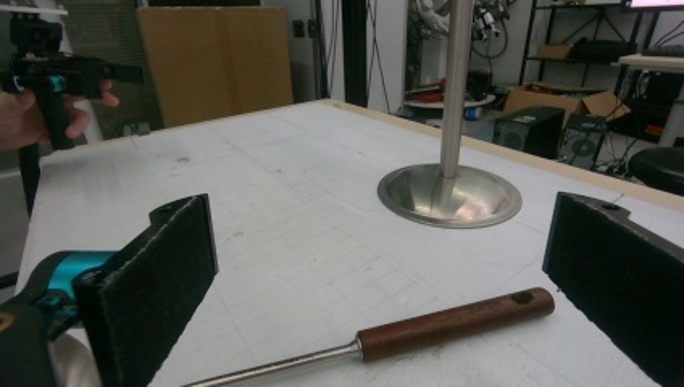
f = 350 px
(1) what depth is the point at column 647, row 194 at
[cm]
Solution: 34.9 centimeters
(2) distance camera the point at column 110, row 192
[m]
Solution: 0.414 meters
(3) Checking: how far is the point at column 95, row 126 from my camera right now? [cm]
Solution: 200.4 centimeters
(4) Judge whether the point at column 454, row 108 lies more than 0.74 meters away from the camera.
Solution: no
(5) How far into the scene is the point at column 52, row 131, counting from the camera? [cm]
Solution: 40.3 centimeters
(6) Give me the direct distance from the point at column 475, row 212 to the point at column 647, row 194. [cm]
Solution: 18.6 centimeters
